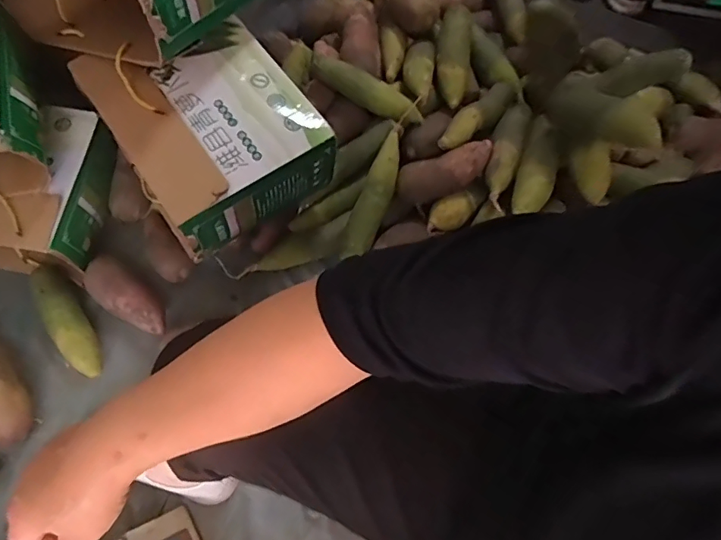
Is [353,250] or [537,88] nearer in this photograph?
[353,250]

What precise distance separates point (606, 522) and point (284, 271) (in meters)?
0.673

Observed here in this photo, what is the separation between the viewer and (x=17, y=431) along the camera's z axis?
647 millimetres

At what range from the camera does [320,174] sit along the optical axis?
2.582 ft

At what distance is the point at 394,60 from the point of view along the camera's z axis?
0.964 meters

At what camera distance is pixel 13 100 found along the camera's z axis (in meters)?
0.650

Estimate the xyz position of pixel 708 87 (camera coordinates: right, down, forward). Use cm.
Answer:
(66.1, -35.2, 105.3)

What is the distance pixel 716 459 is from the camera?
0.636 ft

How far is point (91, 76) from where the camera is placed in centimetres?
69.8

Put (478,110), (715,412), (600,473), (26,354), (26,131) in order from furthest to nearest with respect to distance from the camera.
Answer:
1. (478,110)
2. (26,354)
3. (26,131)
4. (600,473)
5. (715,412)

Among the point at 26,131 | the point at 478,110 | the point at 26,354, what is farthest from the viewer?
the point at 478,110

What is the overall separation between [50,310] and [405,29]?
2.770ft

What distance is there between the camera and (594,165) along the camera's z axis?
2.687ft

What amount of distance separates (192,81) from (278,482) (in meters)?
0.598

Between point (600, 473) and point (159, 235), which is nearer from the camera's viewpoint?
point (600, 473)

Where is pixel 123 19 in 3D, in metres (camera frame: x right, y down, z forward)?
(-0.341, -0.362, 0.676)

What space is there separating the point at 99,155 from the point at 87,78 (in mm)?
138

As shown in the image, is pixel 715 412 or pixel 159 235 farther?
pixel 159 235

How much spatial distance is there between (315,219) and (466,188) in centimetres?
26.5

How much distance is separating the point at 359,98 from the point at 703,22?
98.2 cm

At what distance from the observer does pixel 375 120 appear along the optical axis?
37.79 inches

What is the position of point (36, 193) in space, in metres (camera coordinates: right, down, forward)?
(-0.505, -0.120, 0.713)

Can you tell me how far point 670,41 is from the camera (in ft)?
4.193
